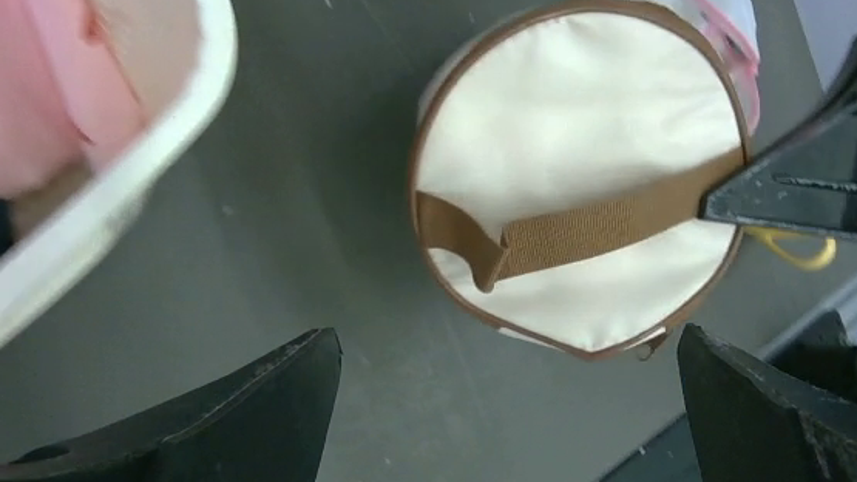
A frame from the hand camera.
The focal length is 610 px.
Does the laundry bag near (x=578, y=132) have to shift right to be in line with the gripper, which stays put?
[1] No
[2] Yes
[1]
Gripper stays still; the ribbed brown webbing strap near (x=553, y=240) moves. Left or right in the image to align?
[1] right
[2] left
[2]
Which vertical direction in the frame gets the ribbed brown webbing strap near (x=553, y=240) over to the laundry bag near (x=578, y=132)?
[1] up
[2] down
[1]
